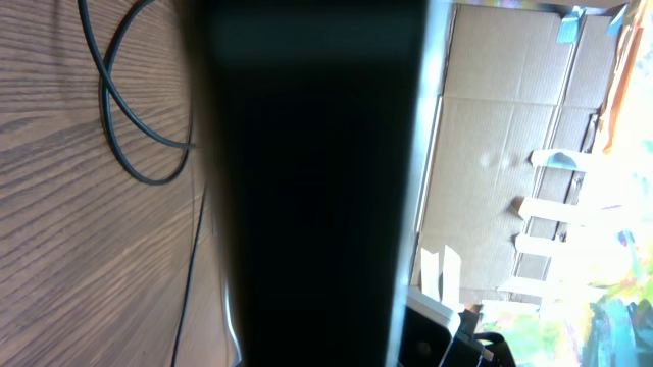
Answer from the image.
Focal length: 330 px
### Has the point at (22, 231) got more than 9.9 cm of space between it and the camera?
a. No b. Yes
b

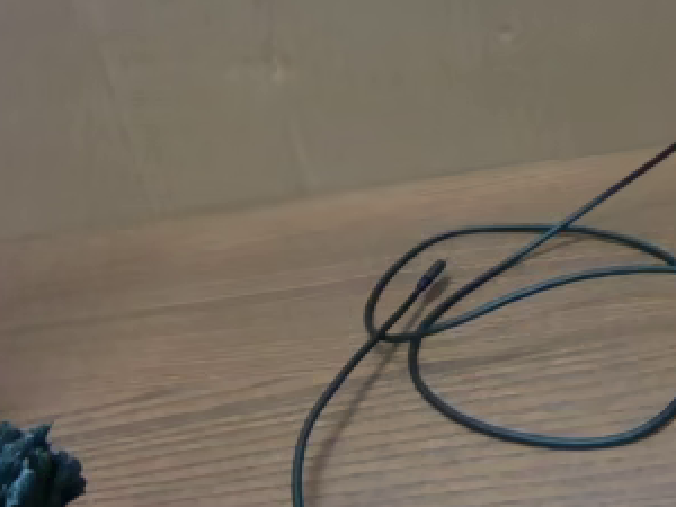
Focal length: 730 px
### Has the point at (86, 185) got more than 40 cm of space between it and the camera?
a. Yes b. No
a

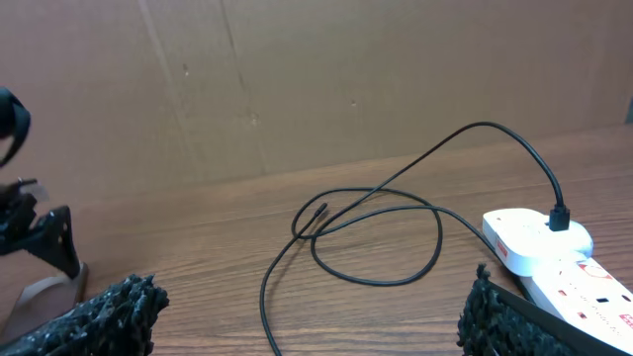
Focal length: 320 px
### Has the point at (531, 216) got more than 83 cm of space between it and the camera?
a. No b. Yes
a

